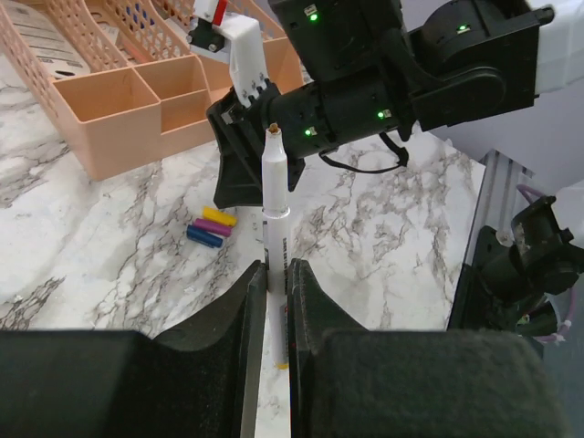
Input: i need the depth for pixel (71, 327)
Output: 315 mm.
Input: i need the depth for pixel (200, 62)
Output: 434 mm.
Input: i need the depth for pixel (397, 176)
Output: 561 mm.
